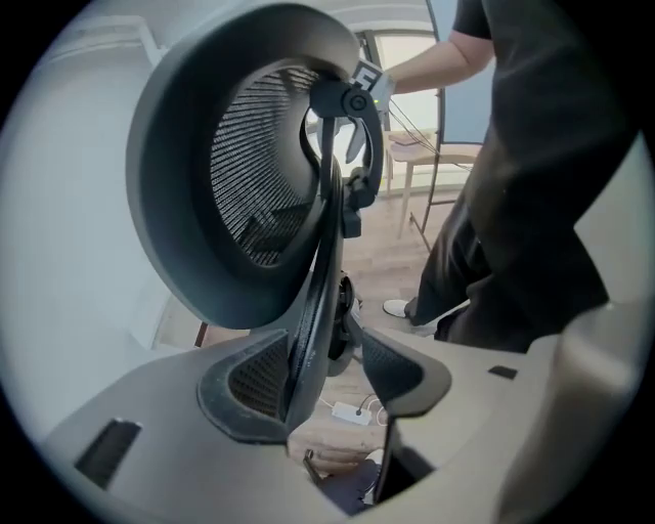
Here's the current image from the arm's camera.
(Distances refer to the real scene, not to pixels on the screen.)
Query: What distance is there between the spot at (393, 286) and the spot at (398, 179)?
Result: 1.389 meters.
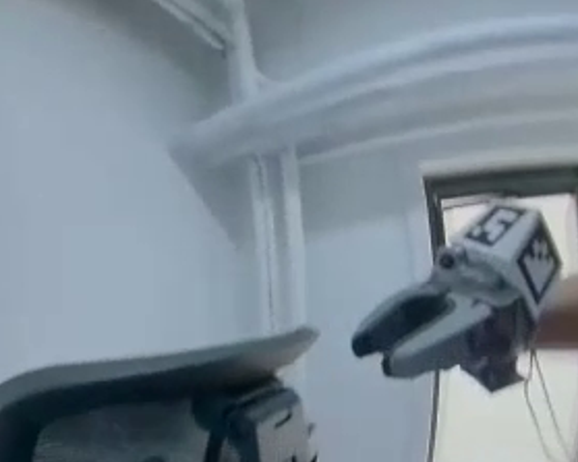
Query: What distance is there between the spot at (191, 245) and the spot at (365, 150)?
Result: 1.028 meters.
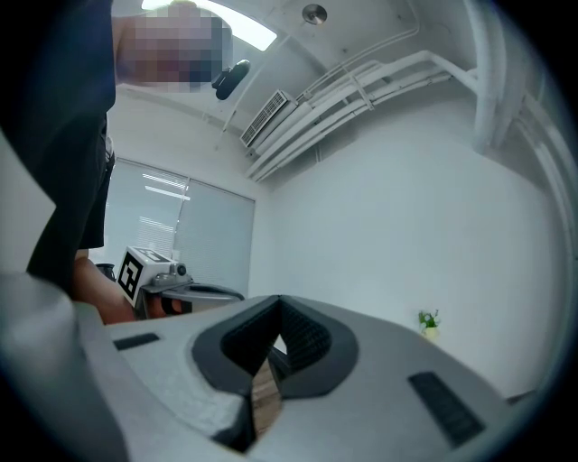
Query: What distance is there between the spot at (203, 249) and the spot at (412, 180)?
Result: 2.267 meters.
